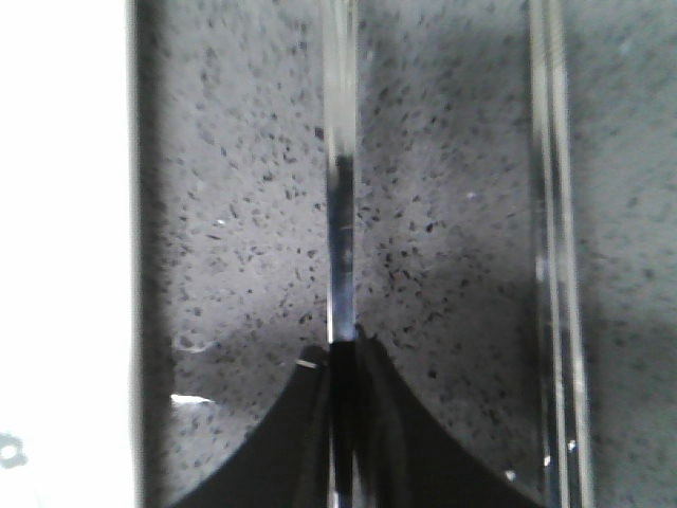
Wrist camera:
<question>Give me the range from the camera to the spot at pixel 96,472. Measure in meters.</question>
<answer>0.146 m.</answer>
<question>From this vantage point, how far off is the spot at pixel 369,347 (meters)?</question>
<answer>0.111 m from the camera.</answer>
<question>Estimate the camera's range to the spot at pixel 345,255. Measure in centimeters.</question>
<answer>12.4 cm or so.</answer>
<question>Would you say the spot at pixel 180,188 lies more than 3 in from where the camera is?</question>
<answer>yep</answer>
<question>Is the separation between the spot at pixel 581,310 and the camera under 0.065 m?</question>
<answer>nope</answer>
